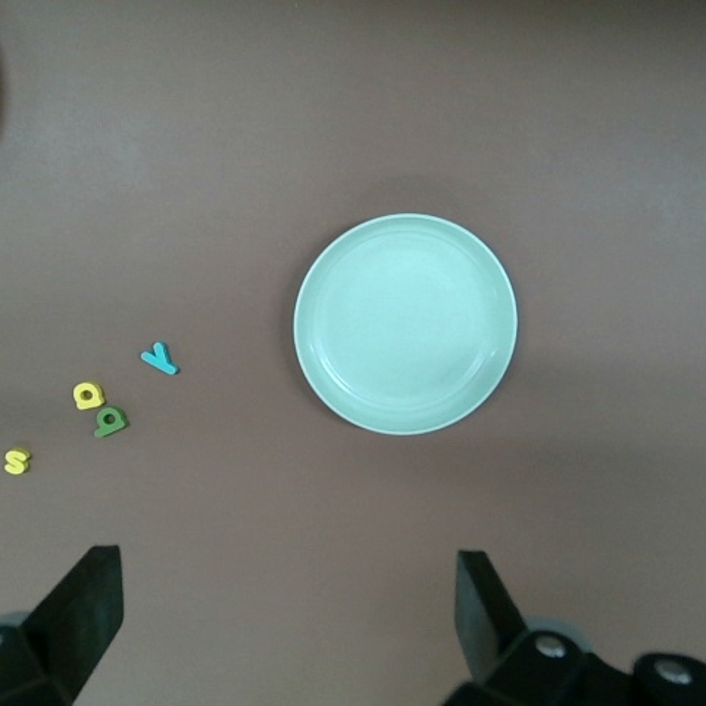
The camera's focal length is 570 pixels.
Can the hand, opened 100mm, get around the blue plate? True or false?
False.
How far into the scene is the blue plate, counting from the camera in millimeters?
522
